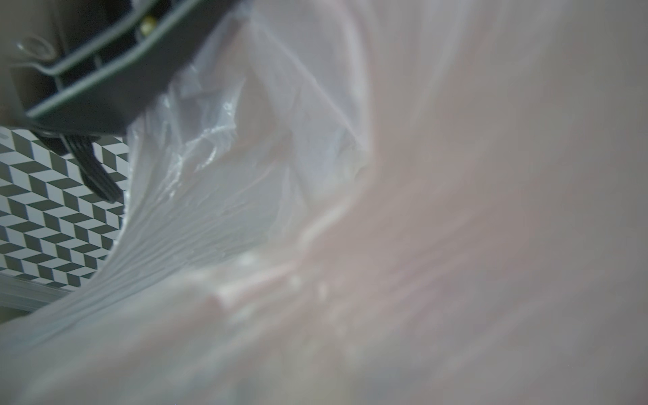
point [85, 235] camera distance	49.0 centimeters
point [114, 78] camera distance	6.5 centimeters
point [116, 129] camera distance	7.8 centimeters
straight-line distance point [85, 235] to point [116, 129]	63.8 centimeters
